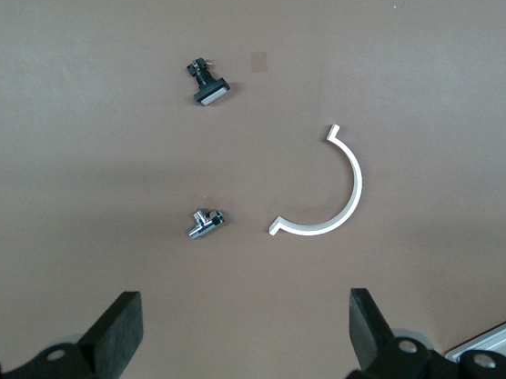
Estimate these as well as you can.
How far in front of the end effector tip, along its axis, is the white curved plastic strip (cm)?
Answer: Approx. 38.1cm.
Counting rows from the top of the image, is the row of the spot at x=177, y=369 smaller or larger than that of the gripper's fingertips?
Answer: Larger.
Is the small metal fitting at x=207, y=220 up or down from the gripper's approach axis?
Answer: Down.
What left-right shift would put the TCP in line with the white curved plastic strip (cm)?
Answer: Right 5.7cm.
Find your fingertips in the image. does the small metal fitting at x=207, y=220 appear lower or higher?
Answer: Higher.
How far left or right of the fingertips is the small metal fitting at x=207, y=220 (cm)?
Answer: Left 8.7cm.
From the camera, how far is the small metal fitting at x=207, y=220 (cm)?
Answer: Approx. 54.7cm.
